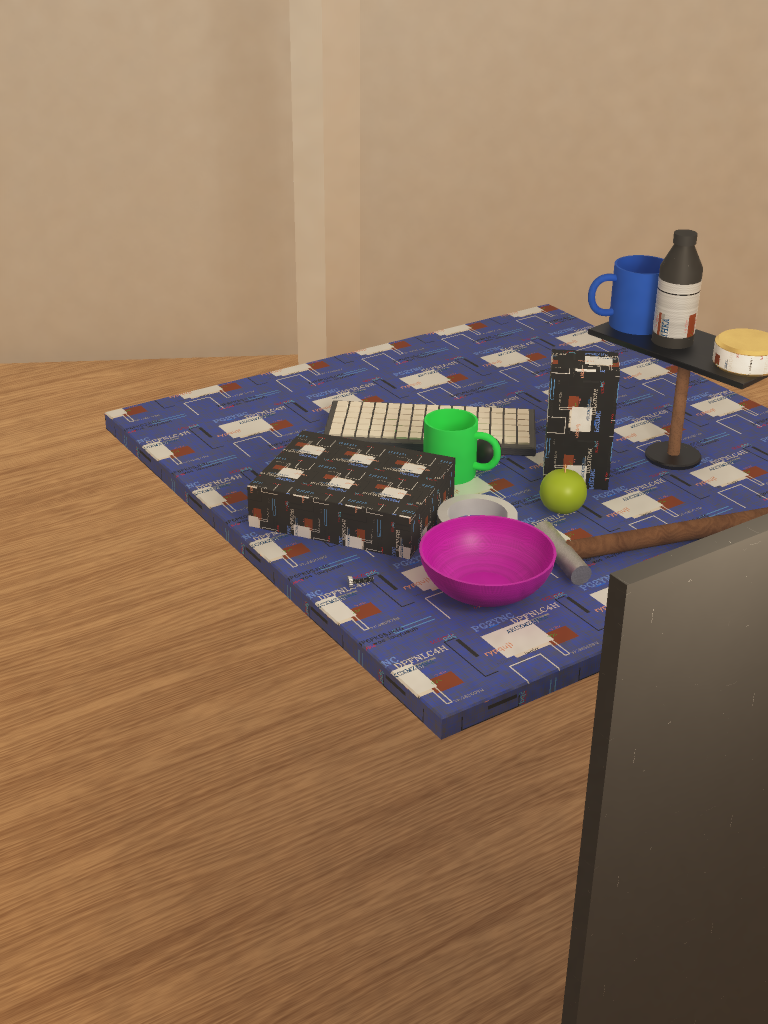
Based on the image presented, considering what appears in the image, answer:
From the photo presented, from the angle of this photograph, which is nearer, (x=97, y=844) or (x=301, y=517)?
(x=301, y=517)

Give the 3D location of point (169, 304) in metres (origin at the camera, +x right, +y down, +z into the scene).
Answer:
(-0.625, -0.605, 3.903)

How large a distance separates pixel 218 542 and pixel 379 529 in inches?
58.34

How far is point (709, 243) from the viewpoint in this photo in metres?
3.98

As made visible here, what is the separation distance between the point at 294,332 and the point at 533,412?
6.924ft

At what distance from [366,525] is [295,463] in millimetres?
151

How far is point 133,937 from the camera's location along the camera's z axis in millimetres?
2040

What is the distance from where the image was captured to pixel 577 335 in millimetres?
2266

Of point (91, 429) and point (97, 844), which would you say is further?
point (91, 429)

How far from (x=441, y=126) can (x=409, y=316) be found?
0.56 metres

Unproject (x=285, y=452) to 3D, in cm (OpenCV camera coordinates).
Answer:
(-12.9, -7.8, 174.8)

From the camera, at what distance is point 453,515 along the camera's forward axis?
67.51 inches

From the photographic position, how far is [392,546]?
163.2 cm

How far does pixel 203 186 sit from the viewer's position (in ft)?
12.28

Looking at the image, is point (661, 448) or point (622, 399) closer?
point (661, 448)

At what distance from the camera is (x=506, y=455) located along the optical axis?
6.156ft

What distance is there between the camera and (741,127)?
381.2cm

